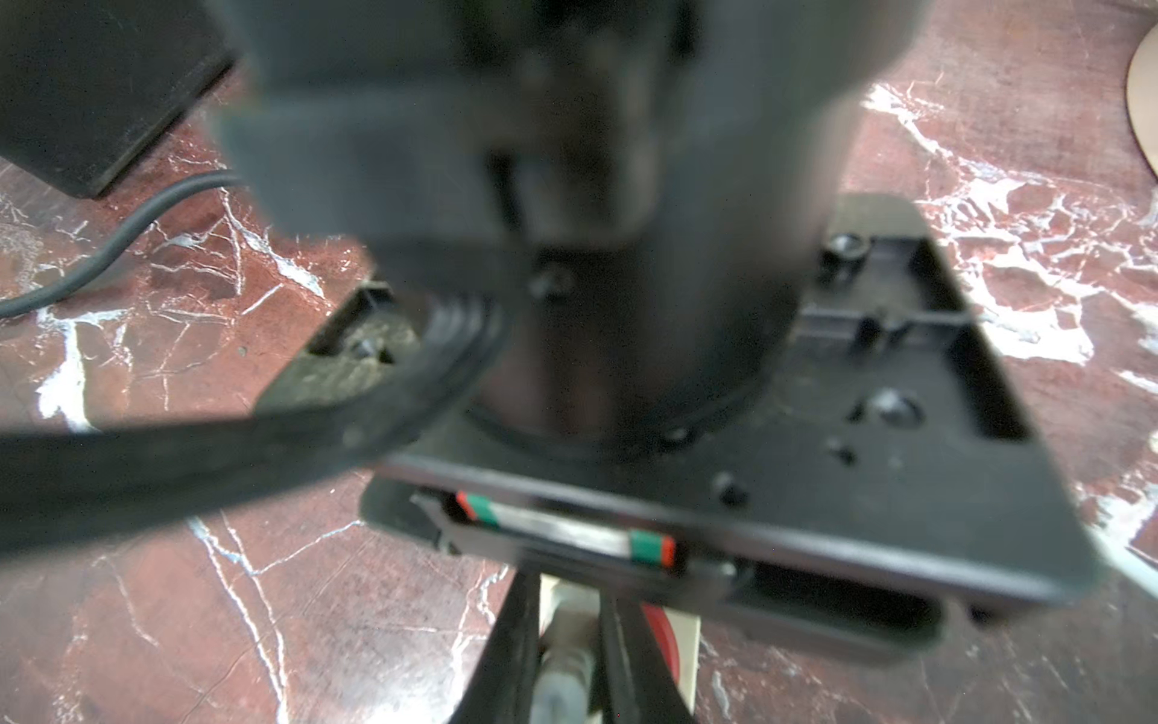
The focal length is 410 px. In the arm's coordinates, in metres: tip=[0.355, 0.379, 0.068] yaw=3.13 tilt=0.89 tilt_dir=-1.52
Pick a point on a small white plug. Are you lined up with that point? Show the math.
Small white plug: at (565, 665)
Going straight down, the gripper lands at: (583, 579)
Gap right in the picture ≈ 0.001 m
Gap up in the picture ≈ -0.009 m
Picture right, in the arm's axes = (cos(yaw), sin(yaw)) = (cos(3.13), sin(3.13)) = (-1.000, 0.012)
Picture up, in the arm's axes = (-sin(yaw), cos(yaw)) = (-0.012, -1.000)
Move = gap right · picture right + gap up · picture up = 0.001 · (-1.000, 0.012) + (-0.009) · (-0.012, -1.000) = (-0.001, 0.009) m
New position = tip + move = (0.355, 0.379) + (-0.001, 0.009) = (0.354, 0.388) m
Length of the move = √((-0.001)² + 0.009²) = 0.009 m
Lined up (within 0.02 m)? 0.009 < 0.02, so yes
